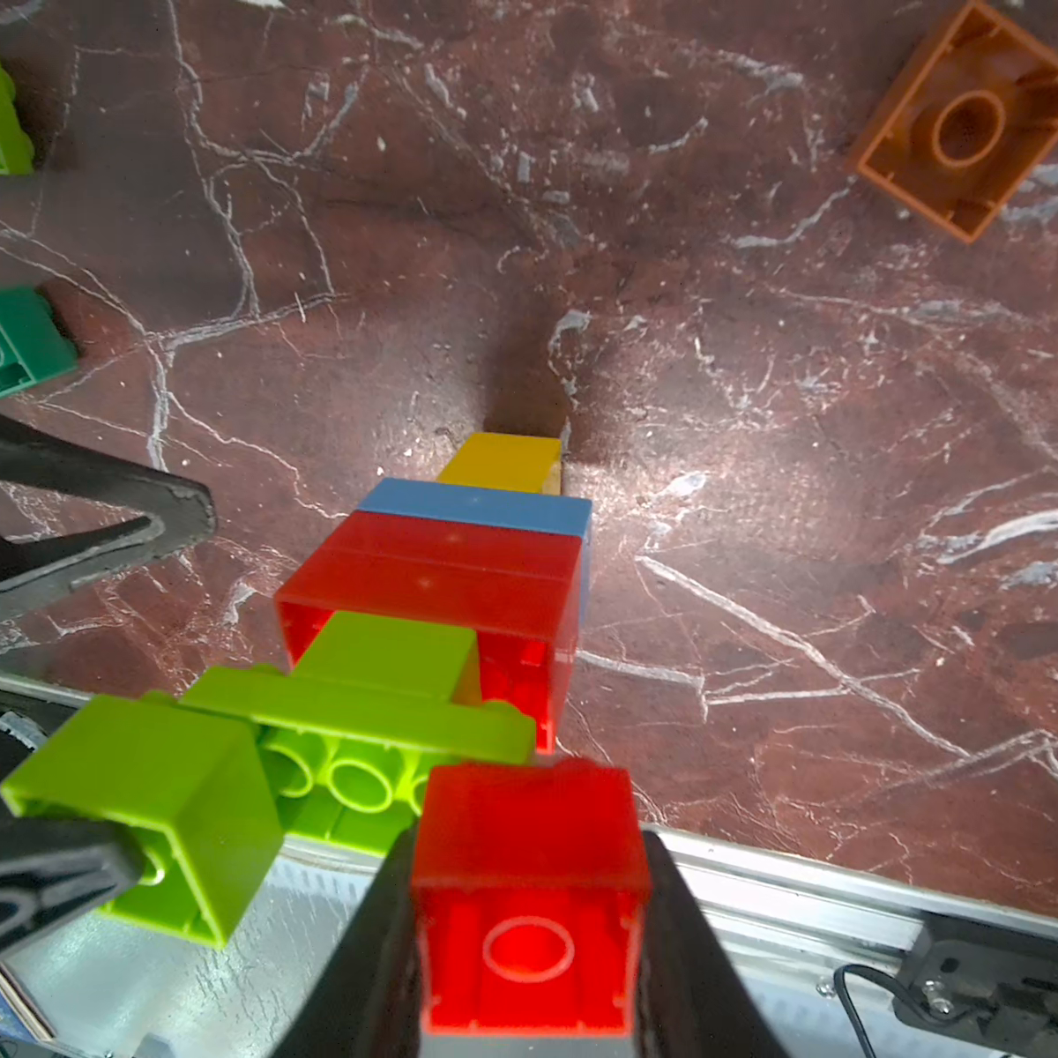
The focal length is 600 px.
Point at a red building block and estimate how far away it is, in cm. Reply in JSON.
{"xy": [530, 879], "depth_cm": 7.8}
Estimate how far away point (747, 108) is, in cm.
15.4
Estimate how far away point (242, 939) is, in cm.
43.9
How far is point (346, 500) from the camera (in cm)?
24.1
